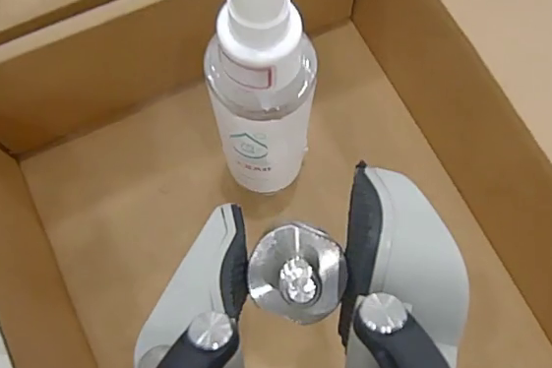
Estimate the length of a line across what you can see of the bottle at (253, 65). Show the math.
Real size ≈ 3.8 cm
Endpoints: (205, 65), (316, 65)
Apparent size = 316 − 205 = 111 px
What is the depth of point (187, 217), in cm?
24.1
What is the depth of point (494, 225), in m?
0.238
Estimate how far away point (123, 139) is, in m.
0.249
